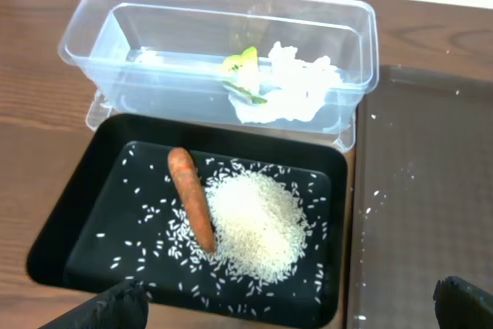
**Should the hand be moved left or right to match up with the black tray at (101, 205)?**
left

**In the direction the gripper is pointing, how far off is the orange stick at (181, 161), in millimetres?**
246

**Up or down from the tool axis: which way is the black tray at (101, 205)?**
down

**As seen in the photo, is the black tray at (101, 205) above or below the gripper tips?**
above

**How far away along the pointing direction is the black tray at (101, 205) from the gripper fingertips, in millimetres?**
222

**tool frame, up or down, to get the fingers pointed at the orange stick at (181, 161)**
down

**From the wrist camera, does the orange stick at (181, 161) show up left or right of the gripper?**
left

